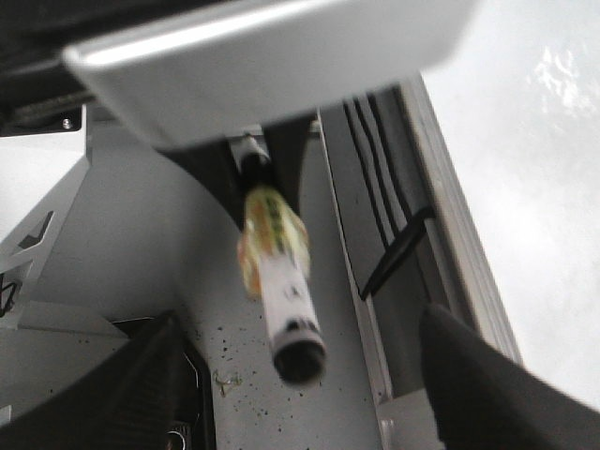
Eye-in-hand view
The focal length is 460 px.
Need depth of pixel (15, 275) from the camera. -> About 46.2cm.
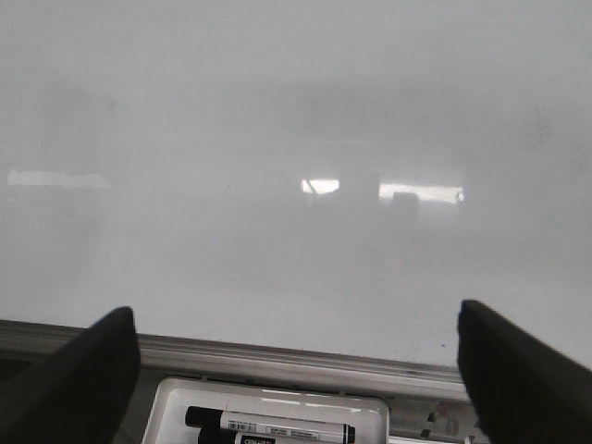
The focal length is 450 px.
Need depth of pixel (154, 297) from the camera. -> About 26.4cm.
